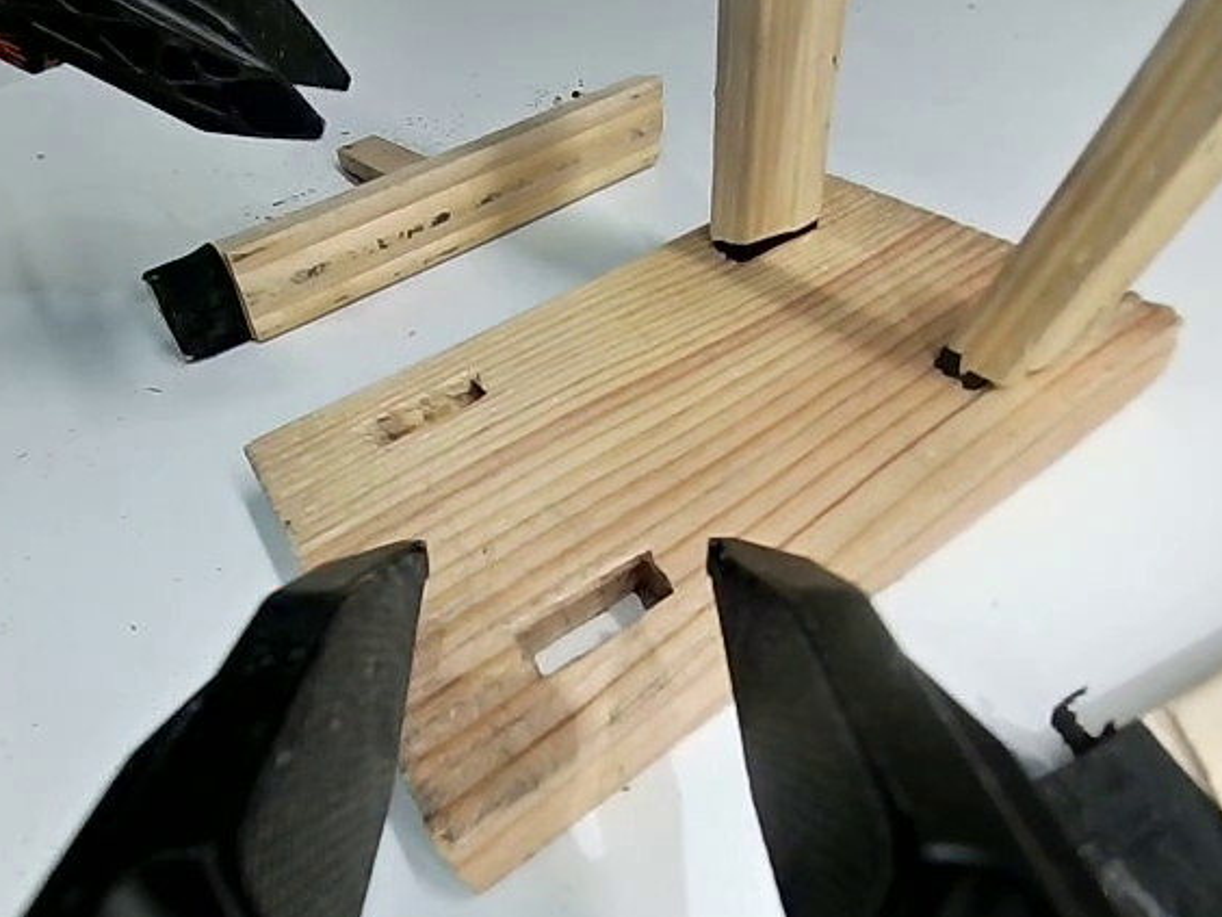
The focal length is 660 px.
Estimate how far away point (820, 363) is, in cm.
17.9
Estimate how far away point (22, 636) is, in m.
0.186
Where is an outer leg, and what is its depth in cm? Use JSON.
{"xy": [1216, 81], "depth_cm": 11.1}
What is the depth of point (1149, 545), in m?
0.160
